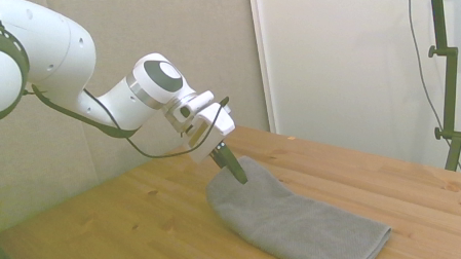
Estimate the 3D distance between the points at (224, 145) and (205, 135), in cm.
4.7
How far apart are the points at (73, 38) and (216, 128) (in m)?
0.333
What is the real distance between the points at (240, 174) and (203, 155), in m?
0.101
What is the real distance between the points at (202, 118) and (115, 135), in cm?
17.2
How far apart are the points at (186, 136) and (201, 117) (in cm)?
11.3
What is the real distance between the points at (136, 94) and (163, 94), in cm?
5.1
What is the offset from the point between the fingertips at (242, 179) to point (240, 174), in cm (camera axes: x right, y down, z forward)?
-0.4, -1.3, -0.7
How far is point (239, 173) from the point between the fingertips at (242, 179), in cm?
1.8
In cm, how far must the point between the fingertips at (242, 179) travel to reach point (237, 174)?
2.1
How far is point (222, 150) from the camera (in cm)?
87.9
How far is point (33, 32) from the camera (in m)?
0.536
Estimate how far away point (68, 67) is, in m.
0.589
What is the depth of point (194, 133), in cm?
90.3
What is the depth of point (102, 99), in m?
0.800
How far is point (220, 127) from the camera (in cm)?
81.8
